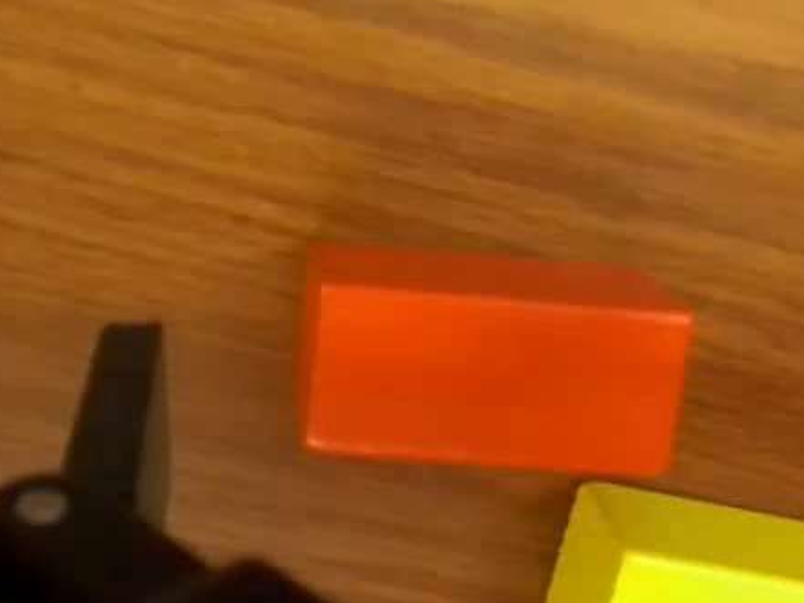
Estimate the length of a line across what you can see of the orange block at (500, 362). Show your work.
Actual size ≈ 6.1 cm
Endpoints: (302, 345), (684, 379)
Apparent size = √((684 - 302)² + (379 - 345)²) = 384 px
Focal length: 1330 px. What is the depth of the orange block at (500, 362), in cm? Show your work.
Distance from the camera = focal length · actual size / apparent size = 1330 · 6.1 / 384 = 21.1 cm
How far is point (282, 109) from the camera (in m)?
0.23
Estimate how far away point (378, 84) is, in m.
0.23
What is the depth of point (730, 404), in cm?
24.8
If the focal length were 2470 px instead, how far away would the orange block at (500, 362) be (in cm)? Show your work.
Distance from the camera = focal length · actual size / apparent size = 2470 · 6.1 / 384 = 39.2 cm
